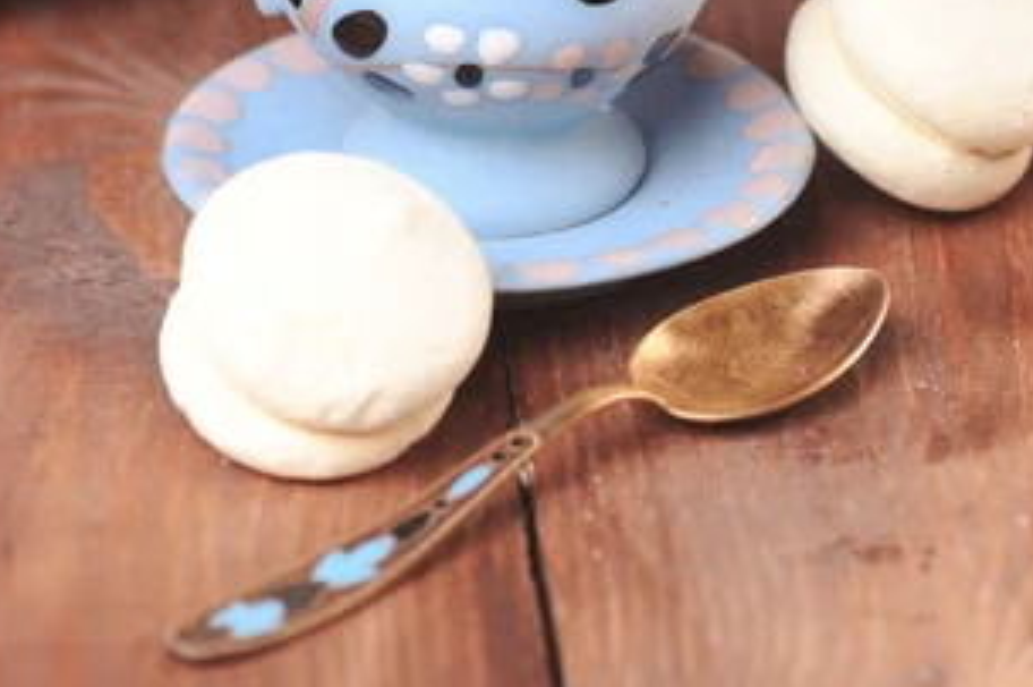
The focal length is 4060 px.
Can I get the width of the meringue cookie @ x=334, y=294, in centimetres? Roughly 4.8 cm.
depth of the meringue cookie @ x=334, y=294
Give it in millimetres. Looks like 627 mm.
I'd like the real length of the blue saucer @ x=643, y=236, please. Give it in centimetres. Around 11.1 cm, longest side.
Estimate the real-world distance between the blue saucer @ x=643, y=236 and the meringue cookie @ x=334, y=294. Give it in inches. Somewhere around 2.8 in.
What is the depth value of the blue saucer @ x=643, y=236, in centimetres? Its depth is about 68.4 cm.
